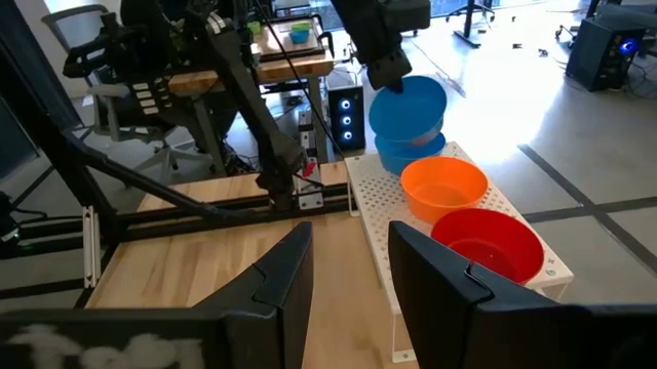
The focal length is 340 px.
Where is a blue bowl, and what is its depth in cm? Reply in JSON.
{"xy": [407, 113], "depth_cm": 52.5}
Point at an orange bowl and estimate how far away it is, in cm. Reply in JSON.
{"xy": [443, 182], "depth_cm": 51.2}
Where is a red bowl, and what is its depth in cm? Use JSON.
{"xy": [479, 232], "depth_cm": 42.7}
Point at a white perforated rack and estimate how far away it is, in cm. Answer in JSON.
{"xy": [380, 195], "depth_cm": 53.4}
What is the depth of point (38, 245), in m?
0.708
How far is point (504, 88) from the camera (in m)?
3.108
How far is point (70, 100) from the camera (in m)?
3.239
